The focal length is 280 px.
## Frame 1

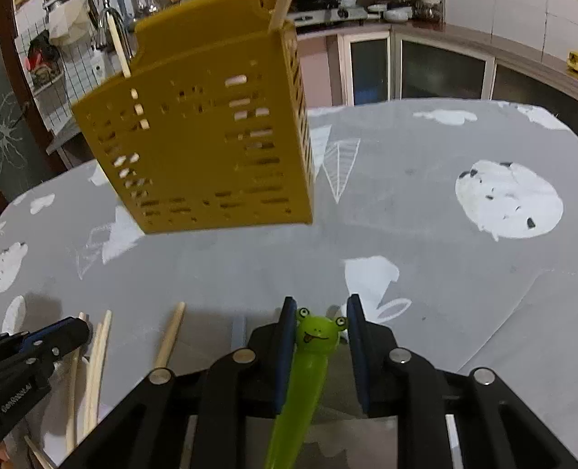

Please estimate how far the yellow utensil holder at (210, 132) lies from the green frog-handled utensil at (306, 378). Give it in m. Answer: About 0.136 m.
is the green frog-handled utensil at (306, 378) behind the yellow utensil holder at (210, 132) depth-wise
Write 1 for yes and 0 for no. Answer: 0
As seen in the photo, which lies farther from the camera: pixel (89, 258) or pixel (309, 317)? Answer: Pixel (89, 258).
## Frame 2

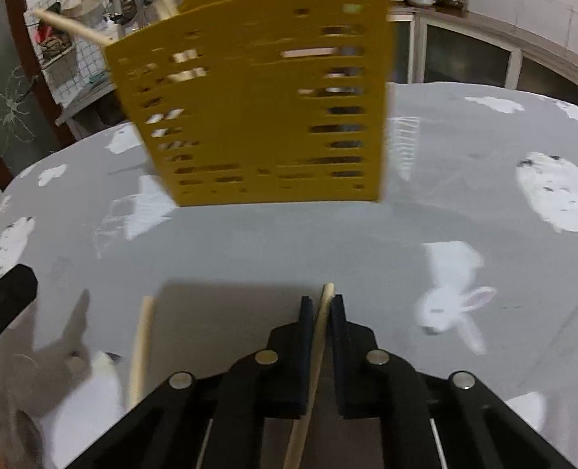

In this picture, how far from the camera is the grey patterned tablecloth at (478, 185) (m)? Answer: About 0.158 m.
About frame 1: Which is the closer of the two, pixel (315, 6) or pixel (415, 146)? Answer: Pixel (415, 146).
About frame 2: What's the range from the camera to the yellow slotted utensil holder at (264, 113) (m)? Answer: About 0.134 m.
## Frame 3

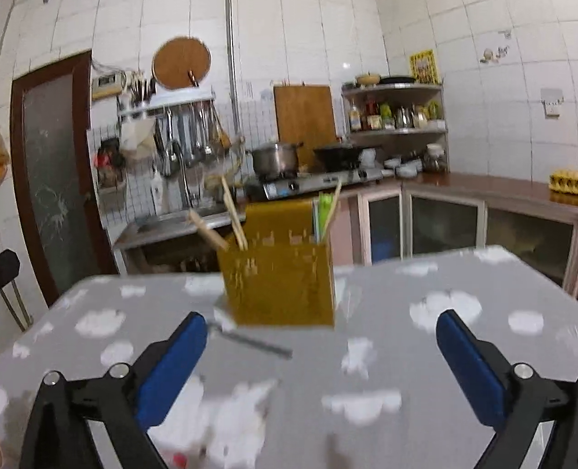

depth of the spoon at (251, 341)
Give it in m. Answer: About 0.369 m.
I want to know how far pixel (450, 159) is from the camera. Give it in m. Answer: About 1.722 m.
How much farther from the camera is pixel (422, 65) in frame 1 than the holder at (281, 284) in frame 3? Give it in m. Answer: 0.652 m.
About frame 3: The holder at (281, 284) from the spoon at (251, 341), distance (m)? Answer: About 0.092 m.
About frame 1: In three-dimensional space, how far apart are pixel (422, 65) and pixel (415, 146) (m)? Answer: About 1.170 m.
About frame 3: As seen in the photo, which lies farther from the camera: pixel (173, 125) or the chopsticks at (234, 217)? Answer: Pixel (173, 125).
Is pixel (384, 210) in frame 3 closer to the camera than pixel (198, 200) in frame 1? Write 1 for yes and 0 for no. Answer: 0
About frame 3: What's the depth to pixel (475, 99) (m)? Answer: About 1.372 m.
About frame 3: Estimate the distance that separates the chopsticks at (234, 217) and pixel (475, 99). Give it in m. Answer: About 1.808 m.
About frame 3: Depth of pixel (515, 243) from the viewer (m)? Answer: About 0.968 m.
